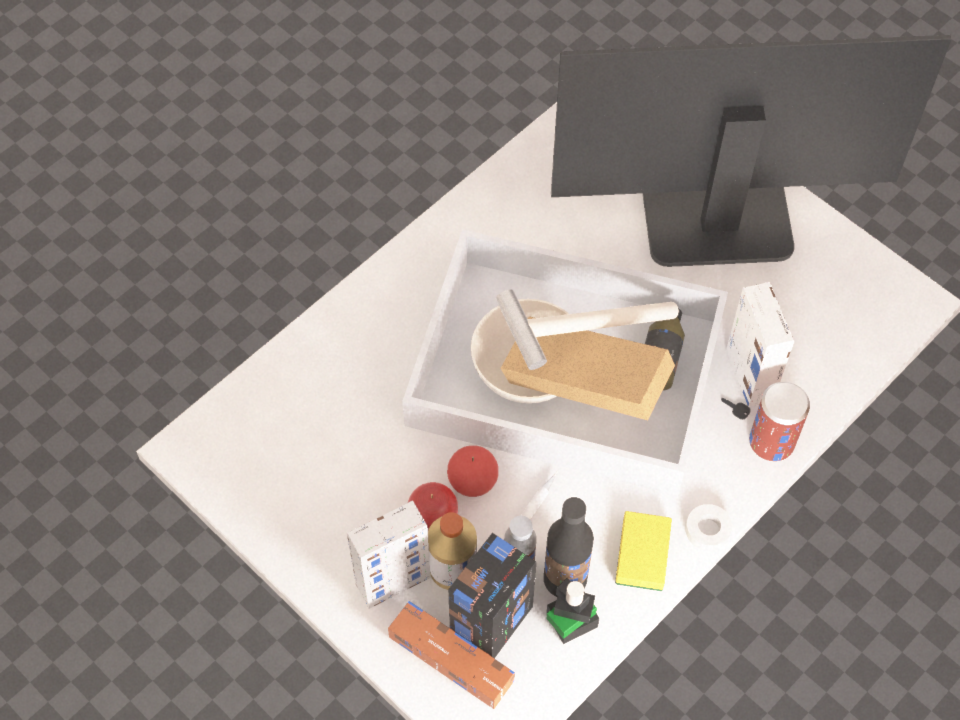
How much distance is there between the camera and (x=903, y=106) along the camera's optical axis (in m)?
2.245

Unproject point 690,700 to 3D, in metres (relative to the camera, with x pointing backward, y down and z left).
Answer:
(-2.988, 0.635, -0.393)

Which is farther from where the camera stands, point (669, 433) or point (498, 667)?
point (669, 433)

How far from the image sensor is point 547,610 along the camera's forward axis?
7.006 ft

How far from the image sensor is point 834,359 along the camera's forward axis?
234.6 centimetres

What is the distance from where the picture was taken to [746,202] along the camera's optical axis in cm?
247.2

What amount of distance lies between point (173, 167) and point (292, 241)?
342 millimetres

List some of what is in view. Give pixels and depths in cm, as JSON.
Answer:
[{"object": "hammer", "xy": [571, 323], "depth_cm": 217.9}, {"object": "key", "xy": [738, 409], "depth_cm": 230.1}]

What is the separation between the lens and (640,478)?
2.224 meters

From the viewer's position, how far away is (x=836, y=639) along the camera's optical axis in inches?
119.96

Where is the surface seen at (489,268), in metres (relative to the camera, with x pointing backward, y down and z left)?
(-2.419, -0.138, -0.014)

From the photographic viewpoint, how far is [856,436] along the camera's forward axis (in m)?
3.260

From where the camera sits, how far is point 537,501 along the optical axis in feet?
7.276

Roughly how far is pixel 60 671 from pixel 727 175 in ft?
5.215

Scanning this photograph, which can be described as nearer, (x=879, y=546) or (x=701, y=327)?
(x=701, y=327)

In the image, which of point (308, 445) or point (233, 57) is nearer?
point (308, 445)

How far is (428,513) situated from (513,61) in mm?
1831

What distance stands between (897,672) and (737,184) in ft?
3.794
